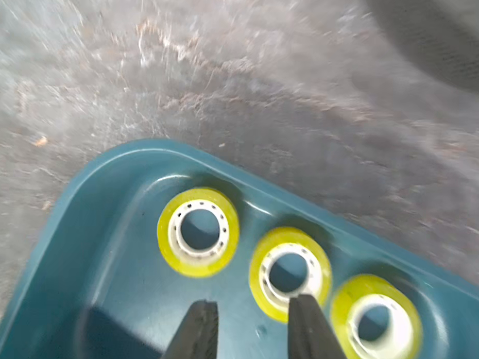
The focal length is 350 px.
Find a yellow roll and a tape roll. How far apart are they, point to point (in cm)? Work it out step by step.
Yellow roll: at (283, 241), depth ≈ 20.5 cm
Tape roll: at (194, 262), depth ≈ 20.5 cm
Gap in the image plane ≈ 5.4 cm
Depth gap = 20.5 - 20.5 = 0.0 cm
Total distance = sqrt(gap in the image plane^2 + depth gap^2) = sqrt(5.4^2 + 0.0^2) = 5.4 cm
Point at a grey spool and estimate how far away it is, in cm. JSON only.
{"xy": [458, 58], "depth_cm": 23.3}
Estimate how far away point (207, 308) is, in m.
0.087
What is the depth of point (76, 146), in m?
0.231
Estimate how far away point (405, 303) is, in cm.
20.2
